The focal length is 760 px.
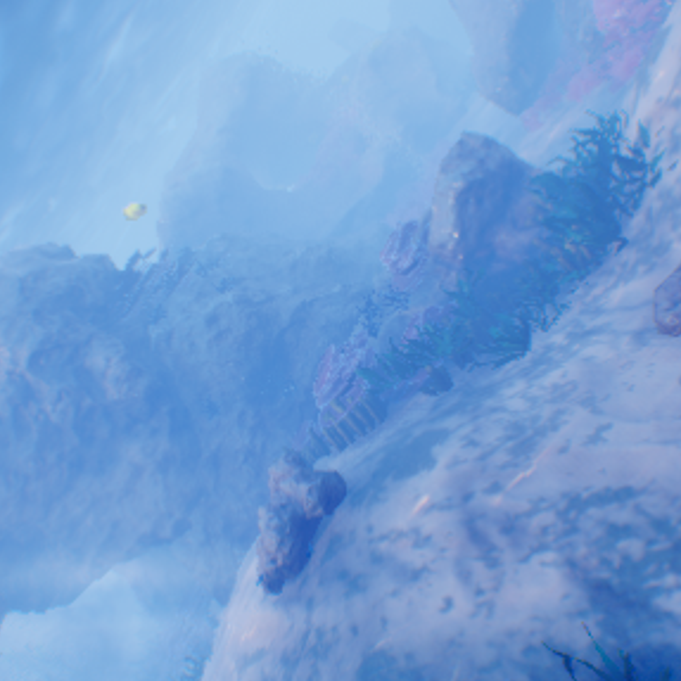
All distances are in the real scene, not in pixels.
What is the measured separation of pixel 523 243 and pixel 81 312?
983 cm

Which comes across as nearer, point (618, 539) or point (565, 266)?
point (618, 539)

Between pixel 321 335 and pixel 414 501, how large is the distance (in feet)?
27.5

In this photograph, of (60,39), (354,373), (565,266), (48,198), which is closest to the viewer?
(565,266)

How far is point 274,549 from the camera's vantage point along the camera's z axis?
10696mm

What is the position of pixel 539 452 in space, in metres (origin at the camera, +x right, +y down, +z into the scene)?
(2.33, 1.31, 9.07)

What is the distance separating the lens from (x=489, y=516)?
28.4ft

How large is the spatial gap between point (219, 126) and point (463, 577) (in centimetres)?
2739

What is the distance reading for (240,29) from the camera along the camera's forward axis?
5901 cm

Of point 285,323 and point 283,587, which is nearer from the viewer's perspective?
point 283,587

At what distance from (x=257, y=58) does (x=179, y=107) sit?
20508 mm

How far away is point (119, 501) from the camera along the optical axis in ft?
55.3

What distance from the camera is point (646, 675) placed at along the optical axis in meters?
6.43

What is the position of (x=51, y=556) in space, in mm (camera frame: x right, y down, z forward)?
(-6876, 5100, 17709)

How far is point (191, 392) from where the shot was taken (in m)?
17.5

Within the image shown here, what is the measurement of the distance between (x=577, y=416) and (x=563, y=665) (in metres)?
3.38

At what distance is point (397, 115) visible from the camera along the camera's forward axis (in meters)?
30.3

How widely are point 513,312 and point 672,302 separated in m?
4.57

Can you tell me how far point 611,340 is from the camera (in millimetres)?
10310

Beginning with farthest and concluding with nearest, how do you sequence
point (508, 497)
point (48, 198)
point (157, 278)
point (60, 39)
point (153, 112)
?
1. point (153, 112)
2. point (48, 198)
3. point (60, 39)
4. point (157, 278)
5. point (508, 497)

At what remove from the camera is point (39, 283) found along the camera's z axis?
17.0 metres

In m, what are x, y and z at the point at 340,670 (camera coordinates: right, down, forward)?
(-0.02, 3.66, 8.47)

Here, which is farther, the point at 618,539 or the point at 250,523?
the point at 250,523
